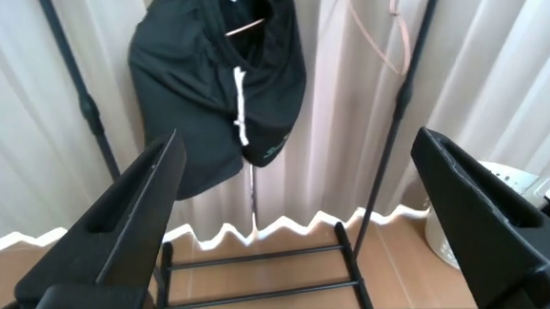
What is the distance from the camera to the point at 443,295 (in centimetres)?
119.0

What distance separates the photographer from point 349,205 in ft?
4.284

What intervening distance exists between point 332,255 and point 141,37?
1.132 metres

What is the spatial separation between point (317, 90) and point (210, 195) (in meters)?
0.567

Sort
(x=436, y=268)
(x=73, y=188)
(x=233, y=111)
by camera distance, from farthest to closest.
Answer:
1. (x=436, y=268)
2. (x=73, y=188)
3. (x=233, y=111)

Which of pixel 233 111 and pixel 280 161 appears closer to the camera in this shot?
pixel 233 111

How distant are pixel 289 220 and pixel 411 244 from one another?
0.539m

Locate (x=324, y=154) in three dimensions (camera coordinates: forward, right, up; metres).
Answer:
(1.136, 0.178, 0.002)

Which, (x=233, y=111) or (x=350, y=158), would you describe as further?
(x=350, y=158)

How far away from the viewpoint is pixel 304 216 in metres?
1.317

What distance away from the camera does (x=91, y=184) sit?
1087 millimetres

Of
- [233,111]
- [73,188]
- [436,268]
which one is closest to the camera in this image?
[233,111]

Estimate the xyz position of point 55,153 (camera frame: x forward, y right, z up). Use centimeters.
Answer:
(97.8, -68.7, 0.3)

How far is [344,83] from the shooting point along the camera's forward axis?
968 mm

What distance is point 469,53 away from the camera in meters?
0.902

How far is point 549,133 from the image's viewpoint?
1177 mm

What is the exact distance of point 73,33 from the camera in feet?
2.480

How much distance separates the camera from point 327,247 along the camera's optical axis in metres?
1.320

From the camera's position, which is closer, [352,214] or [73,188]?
[73,188]

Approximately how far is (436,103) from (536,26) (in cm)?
32.2

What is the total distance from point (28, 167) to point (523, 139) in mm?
1788

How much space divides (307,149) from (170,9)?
0.701 meters

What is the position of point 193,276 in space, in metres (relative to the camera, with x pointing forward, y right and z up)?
(1.227, -0.318, -0.476)
